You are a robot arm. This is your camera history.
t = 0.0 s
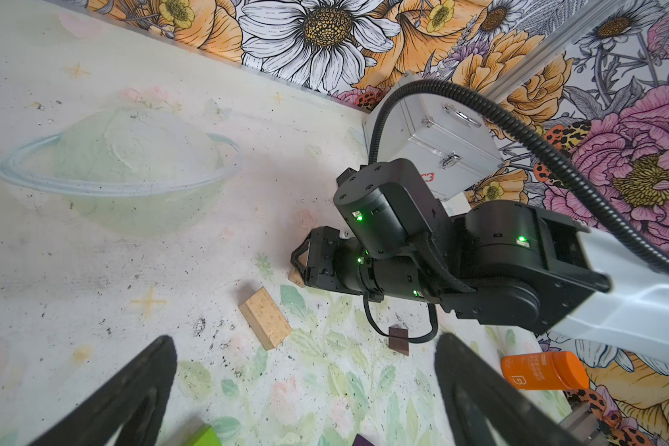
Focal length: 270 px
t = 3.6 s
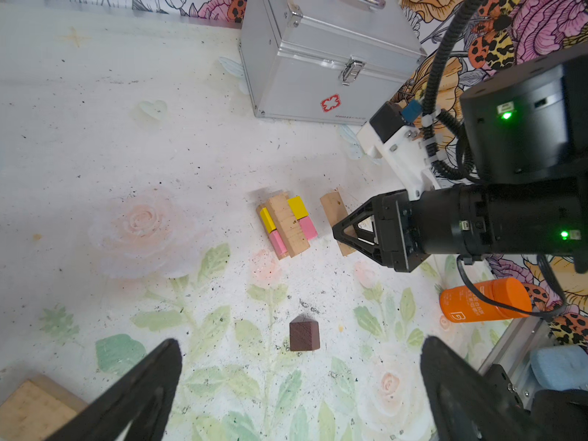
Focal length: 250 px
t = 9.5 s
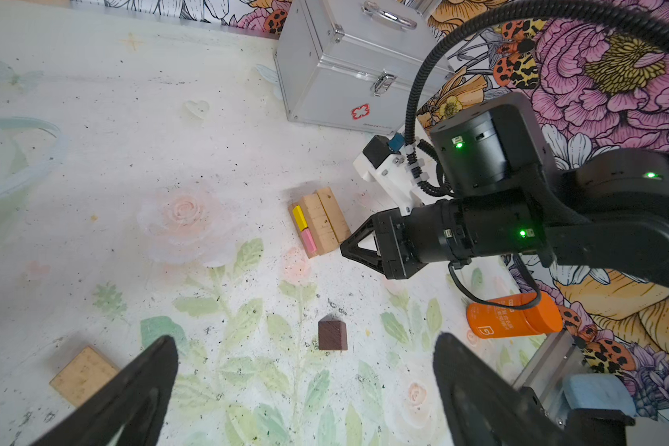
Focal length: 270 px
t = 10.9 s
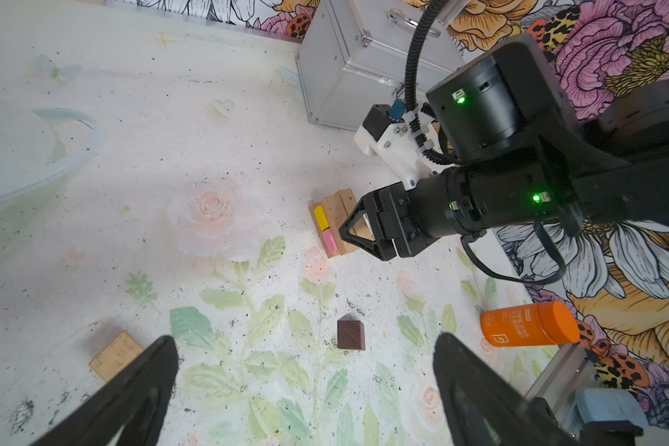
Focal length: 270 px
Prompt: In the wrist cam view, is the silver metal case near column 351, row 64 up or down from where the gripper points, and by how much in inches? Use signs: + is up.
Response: 3.0

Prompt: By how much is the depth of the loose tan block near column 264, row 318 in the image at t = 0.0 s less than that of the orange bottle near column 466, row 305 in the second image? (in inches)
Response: 2.9

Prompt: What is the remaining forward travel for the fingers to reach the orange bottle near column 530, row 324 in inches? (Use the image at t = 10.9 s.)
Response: 8.0

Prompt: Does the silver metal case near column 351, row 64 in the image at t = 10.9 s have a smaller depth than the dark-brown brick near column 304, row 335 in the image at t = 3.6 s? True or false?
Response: false

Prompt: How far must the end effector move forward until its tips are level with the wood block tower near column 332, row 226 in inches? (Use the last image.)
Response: 9.4

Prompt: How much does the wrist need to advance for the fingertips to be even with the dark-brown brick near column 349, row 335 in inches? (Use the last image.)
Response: 6.3

